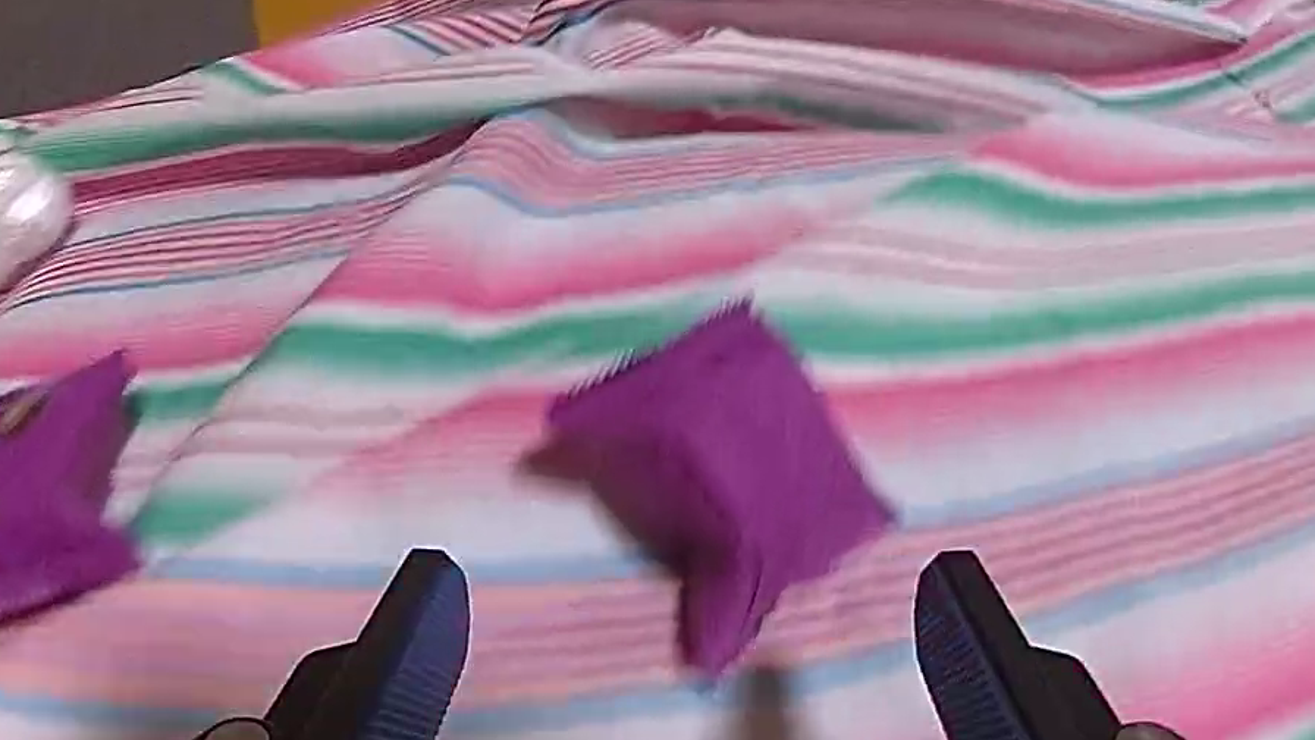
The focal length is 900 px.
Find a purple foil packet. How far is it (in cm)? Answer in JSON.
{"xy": [712, 448], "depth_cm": 15.8}
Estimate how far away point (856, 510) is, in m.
0.174
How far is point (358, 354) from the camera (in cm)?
20.9
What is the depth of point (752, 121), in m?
0.304
